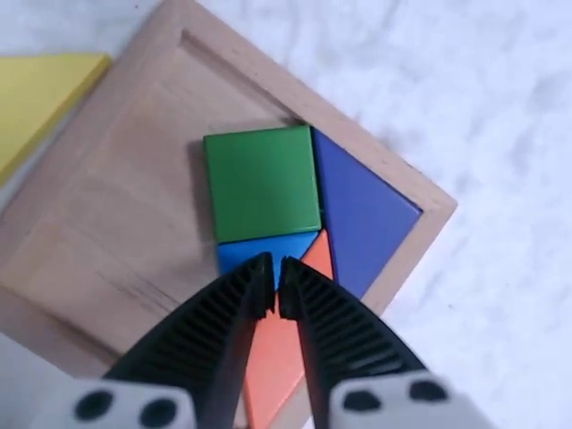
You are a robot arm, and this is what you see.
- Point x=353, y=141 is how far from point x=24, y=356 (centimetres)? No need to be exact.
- It's about 13 cm.
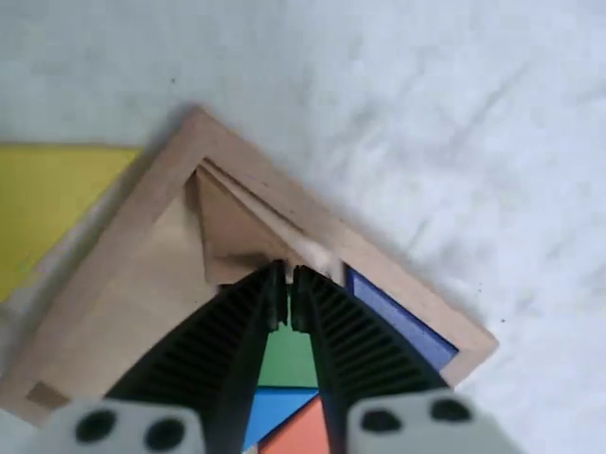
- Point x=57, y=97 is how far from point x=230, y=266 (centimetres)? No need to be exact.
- It's about 7 cm.
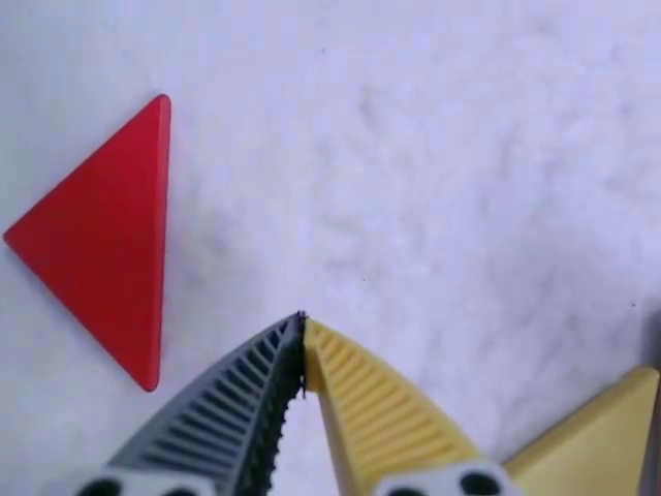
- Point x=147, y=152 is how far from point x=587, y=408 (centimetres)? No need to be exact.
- It's about 16 cm.
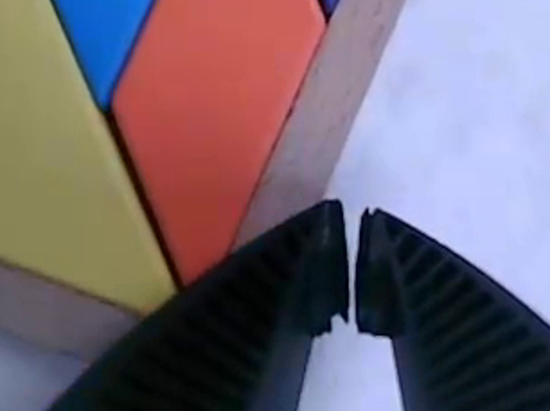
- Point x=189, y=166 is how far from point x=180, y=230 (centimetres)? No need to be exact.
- It's about 1 cm.
